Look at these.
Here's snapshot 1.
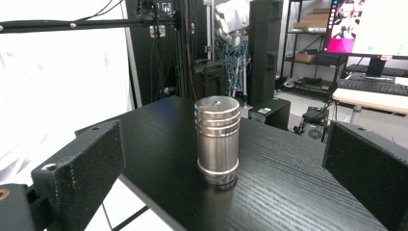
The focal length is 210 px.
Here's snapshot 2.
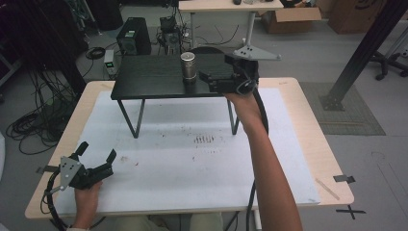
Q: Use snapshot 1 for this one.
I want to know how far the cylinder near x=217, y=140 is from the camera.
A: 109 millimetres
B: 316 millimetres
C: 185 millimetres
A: C
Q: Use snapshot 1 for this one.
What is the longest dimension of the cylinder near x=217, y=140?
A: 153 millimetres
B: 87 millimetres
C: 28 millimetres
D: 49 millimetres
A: B
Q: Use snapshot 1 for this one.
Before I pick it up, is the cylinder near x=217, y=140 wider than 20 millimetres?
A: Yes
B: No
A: A
